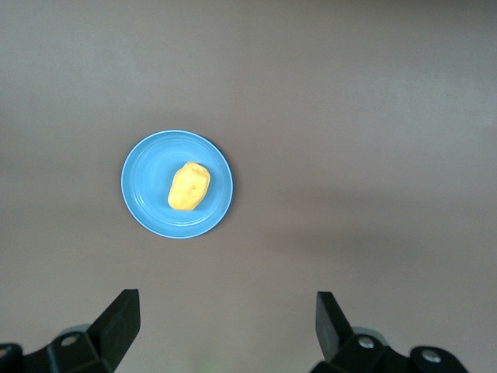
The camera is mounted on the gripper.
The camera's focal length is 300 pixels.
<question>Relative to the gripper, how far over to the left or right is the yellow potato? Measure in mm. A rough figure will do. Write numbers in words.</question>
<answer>eighty-three millimetres left</answer>
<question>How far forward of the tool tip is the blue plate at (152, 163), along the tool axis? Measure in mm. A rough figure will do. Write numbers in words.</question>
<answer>three hundred ninety-one millimetres</answer>
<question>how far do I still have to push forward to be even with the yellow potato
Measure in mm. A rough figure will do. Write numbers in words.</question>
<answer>three hundred forty-seven millimetres</answer>
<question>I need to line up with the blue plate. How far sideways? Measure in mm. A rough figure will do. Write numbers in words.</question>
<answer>one hundred sixty-three millimetres left</answer>
